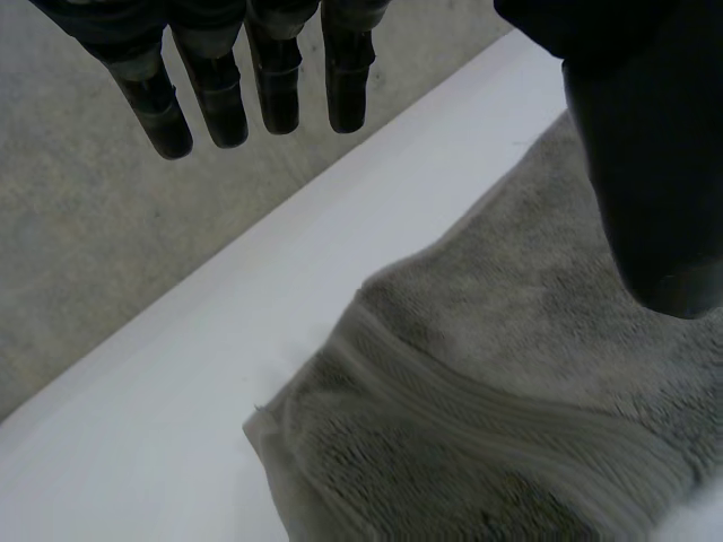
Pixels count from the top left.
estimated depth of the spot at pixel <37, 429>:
499 millimeters
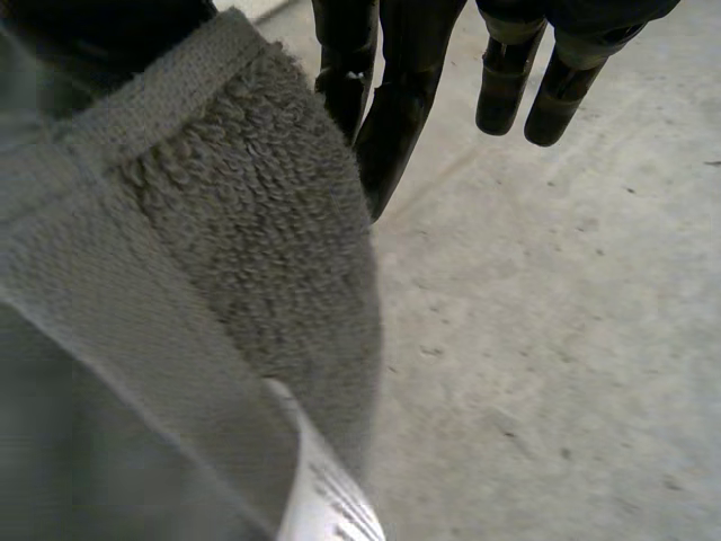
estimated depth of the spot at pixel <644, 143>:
677 millimeters
